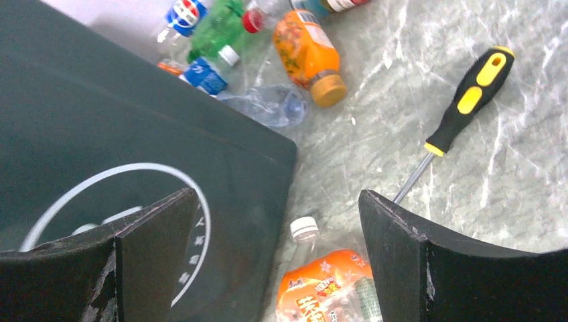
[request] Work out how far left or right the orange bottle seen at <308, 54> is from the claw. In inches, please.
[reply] From here, 1.1 inches right.
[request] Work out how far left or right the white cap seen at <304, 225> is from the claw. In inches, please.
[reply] From here, 0.9 inches right.
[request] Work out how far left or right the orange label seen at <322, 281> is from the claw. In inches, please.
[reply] From here, 1.4 inches right.
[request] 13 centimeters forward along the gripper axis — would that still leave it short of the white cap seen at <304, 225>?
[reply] no
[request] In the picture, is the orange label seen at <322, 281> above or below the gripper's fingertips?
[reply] In the picture, the orange label seen at <322, 281> is below the gripper's fingertips.
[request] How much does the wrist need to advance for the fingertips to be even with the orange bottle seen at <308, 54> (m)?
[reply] Around 0.225 meters forward.
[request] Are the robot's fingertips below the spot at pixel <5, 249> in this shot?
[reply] No.
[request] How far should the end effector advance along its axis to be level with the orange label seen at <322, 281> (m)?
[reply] Approximately 0.006 meters.
